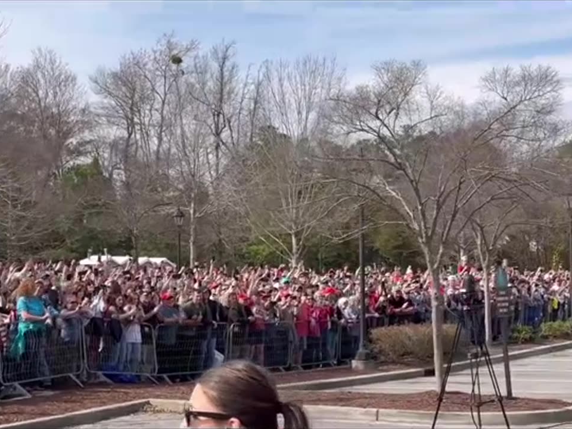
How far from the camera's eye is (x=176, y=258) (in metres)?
51.2

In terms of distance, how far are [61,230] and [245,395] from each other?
46.7 metres

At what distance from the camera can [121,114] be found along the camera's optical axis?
5523 cm

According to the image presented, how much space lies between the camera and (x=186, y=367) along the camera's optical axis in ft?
61.7

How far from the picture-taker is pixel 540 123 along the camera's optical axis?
2309cm

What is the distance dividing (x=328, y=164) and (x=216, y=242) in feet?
101

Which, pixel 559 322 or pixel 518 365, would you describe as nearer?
pixel 518 365

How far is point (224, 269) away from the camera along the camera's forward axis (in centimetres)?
3363

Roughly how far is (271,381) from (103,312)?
1518cm

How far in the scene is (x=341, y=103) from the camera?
17629 millimetres

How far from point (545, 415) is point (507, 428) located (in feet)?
4.04

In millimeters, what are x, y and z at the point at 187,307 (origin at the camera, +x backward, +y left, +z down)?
(-18982, 1722, 1639)

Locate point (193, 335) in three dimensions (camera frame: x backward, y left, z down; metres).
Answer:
(-18.89, 1.61, 2.12)

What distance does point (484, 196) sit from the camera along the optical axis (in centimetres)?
2563

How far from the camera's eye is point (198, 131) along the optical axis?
51.9 metres

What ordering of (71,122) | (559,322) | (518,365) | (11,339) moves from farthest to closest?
(71,122)
(559,322)
(518,365)
(11,339)

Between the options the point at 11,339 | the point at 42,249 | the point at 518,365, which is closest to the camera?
the point at 11,339

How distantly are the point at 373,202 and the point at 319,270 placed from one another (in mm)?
32593

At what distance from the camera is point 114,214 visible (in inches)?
1977

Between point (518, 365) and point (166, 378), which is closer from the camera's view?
point (166, 378)

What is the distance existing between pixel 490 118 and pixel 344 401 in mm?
9856

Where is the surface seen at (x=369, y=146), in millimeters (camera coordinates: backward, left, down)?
(-20041, -1547, -1258)

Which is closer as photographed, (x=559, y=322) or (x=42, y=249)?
(x=559, y=322)
